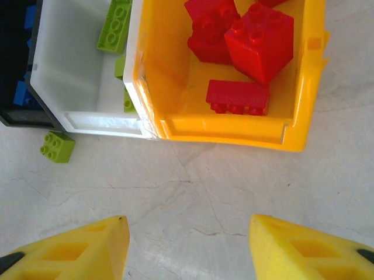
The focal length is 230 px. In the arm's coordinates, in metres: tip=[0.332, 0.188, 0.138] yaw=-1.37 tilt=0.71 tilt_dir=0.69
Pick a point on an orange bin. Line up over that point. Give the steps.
Orange bin: pixel (225, 128)
Going straight down, the gripper lands at: (240, 198)
Offset right in the image ≈ -0.002 m
Offset up in the image ≈ 0.056 m
Image right, in the arm's axes = (cos(yaw), sin(yaw)) = (cos(-1.37), sin(-1.37)) = (0.199, -0.980)
Image up, in the arm's axes = (-sin(yaw), cos(yaw)) = (0.980, 0.199)
Move = offset right × image right + offset up × image up = -0.002 × (0.199, -0.980) + 0.056 × (0.980, 0.199) = (0.054, 0.013) m
Target = tip + move = (0.332, 0.188) + (0.054, 0.013) = (0.386, 0.201) m
Distance to move = √(0.054² + 0.013²) = 0.056 m
Lined up before moving (within 0.02 m)? 0.056 ≥ 0.02, so no
